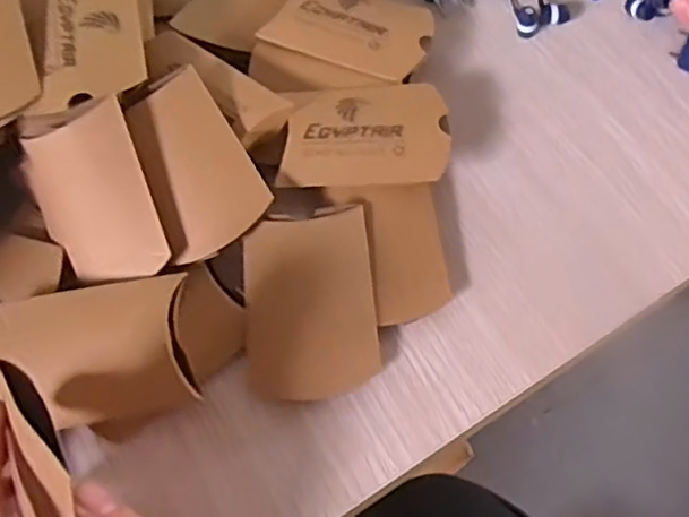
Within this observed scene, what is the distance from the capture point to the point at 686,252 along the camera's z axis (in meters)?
0.321

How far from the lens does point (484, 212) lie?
13.59 inches

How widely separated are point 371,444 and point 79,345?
12.8cm

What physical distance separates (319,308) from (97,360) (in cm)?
9.2

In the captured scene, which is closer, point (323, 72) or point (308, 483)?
point (308, 483)

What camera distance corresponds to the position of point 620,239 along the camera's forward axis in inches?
12.95

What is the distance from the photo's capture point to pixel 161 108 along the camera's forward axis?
0.338m

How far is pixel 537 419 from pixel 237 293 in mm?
779

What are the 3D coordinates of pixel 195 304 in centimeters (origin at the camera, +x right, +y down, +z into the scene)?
(-6.2, 1.9, 32.0)

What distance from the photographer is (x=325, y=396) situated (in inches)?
12.43

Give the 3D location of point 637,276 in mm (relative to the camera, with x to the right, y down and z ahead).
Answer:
(143, 9, 320)

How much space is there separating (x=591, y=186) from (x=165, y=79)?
21.5 centimetres

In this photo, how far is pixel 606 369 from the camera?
1.005m

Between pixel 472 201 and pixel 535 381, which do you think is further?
pixel 472 201

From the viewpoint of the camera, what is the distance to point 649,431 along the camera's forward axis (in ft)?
3.192

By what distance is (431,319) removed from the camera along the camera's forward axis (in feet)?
1.065

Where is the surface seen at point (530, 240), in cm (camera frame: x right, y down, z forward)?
(9.4, -0.9, 33.6)

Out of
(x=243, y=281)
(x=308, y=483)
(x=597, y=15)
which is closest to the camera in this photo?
(x=308, y=483)

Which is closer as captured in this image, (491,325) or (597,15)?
(491,325)

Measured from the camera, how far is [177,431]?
1.052ft

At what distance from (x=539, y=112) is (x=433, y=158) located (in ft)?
0.251

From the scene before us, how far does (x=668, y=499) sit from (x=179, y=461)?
859 mm

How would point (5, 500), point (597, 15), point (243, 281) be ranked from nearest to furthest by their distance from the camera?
point (5, 500)
point (243, 281)
point (597, 15)
